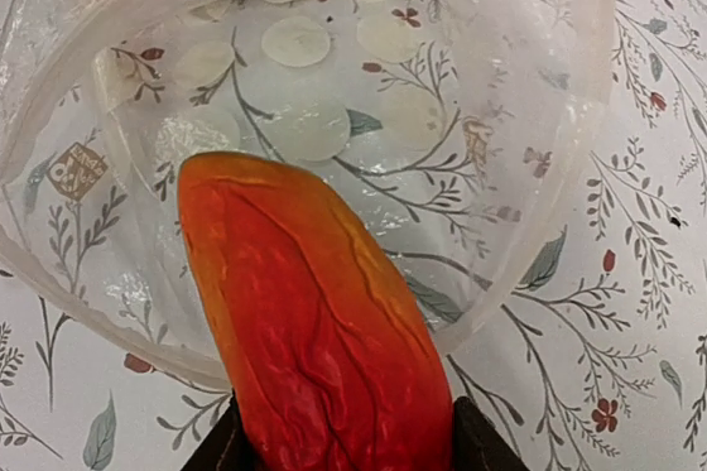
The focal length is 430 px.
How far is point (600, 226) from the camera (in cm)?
15.8
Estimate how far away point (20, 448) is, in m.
0.113
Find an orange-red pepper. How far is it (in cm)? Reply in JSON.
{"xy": [322, 328], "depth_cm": 8.0}
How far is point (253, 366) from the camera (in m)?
0.078
